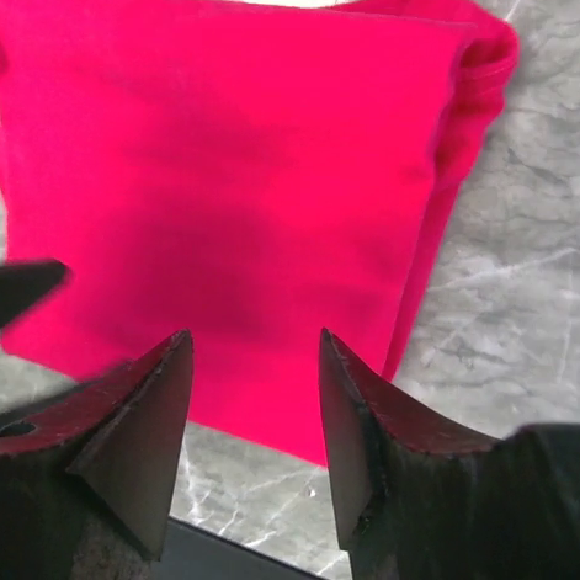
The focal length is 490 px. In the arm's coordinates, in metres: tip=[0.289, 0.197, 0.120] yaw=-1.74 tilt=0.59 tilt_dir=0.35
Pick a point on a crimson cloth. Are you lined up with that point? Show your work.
Crimson cloth: pixel (240, 173)
Going straight down, the gripper lands at: (314, 263)
Offset right in the image ≈ -0.033 m
Offset up in the image ≈ 0.039 m
Image right, in the arm's axes = (cos(yaw), sin(yaw)) = (cos(-1.74), sin(-1.74)) = (-0.168, -0.986)
Image up, in the arm's axes = (-sin(yaw), cos(yaw)) = (0.986, -0.168)
Move = offset right · image right + offset up · image up = -0.033 · (-0.168, -0.986) + 0.039 · (0.986, -0.168) = (0.044, 0.026) m
Target = tip + move = (0.289, 0.197) + (0.044, 0.026) = (0.333, 0.223) m
Length of the move = √(0.044² + 0.026²) = 0.051 m
Lined up (within 0.02 m)? 0.051 ≥ 0.02, so no
